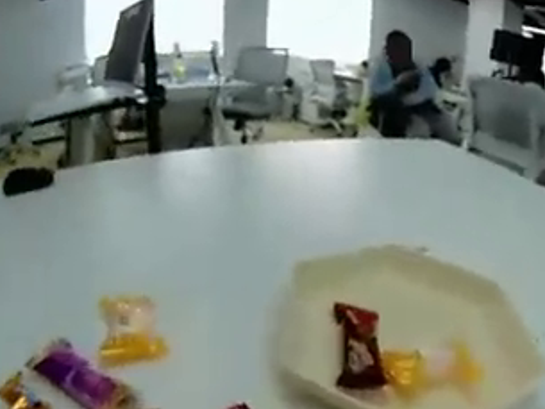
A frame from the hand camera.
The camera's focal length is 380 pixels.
Q: Tell me the distance from the viewpoint to the point at (49,263). Roughly is fine. Don't use digits.
A: fourteen inches
Q: Of the point at (247,243) and the point at (220,281), which is a longer way from the camera?
A: the point at (247,243)
Q: camera to the point at (68,258) distance pls
Roughly is fine. Don't use digits.
A: fourteen inches
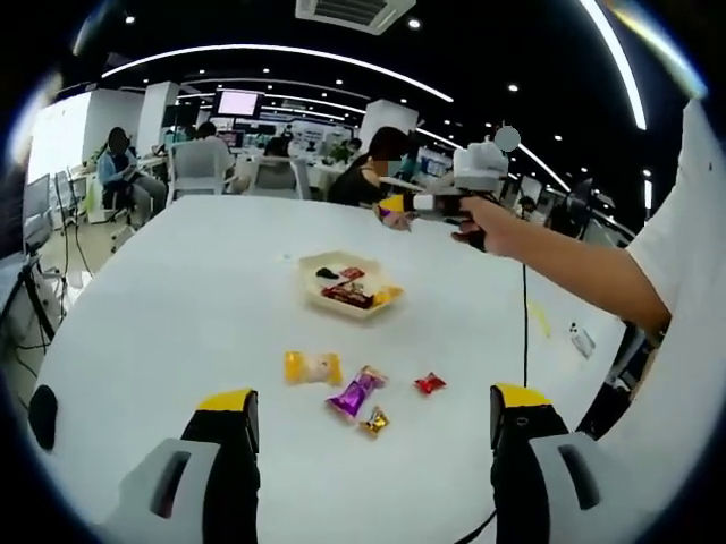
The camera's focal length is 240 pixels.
Q: Tell me the distance from the viewpoint to the point at (356,264). Roughly is fine. Don't use digits.
A: twenty-two inches
Q: Of the point at (495,292) and the point at (418,117), which is a longer way from the camera?
A: the point at (418,117)
Q: camera to the point at (239,237) distance pls
Roughly is fine. Don't use digits.
A: twenty-three inches
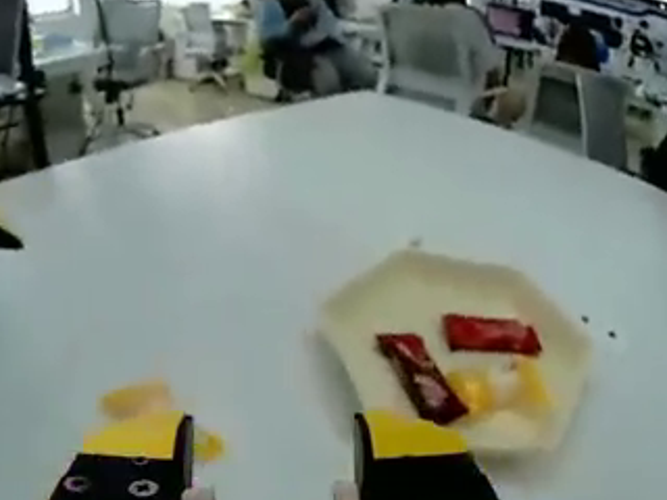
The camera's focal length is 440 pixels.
Q: Tell me the distance from the viewpoint to the point at (453,344). Roughly is fine. Don't use digits.
A: thirteen inches
Q: Of the point at (234,392) and the point at (524,117), which is a longer way from the camera?
A: the point at (524,117)
Q: camera to the point at (317,423) distance pls
Roughly is fine. Don't use digits.
A: eleven inches
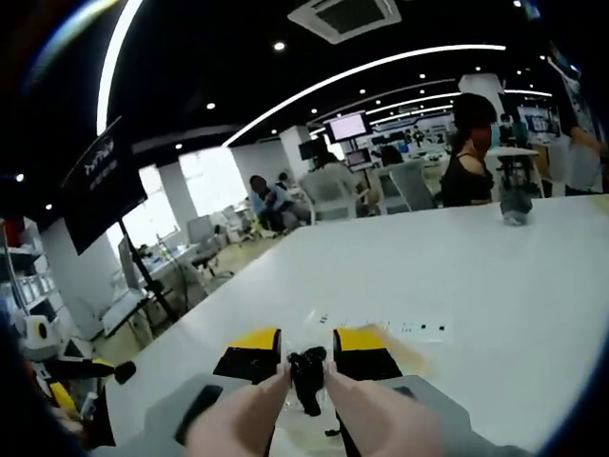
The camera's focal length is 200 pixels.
Q: Tell me the distance from the viewpoint to the point at (337,310). Roughly is fine. Don't use digits.
A: sixteen inches
Q: Of the point at (197,182) and the point at (371,227), which is a longer way from the camera?
A: the point at (197,182)
Q: camera to the point at (315,301) distance pls
Roughly is fine. Don't use digits.
A: eighteen inches
